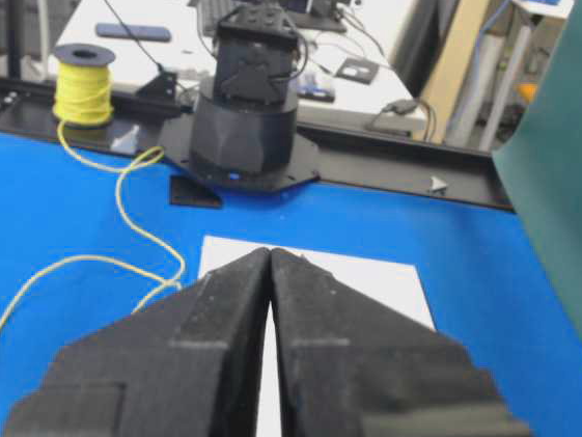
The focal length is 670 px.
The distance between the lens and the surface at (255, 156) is 73.4 centimetres.
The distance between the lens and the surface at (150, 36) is 121.9 centimetres.
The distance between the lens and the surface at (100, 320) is 53.4 centimetres.
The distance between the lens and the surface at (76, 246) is 61.0 centimetres.
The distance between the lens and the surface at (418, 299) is 63.4 centimetres.
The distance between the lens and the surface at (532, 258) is 73.3 centimetres.
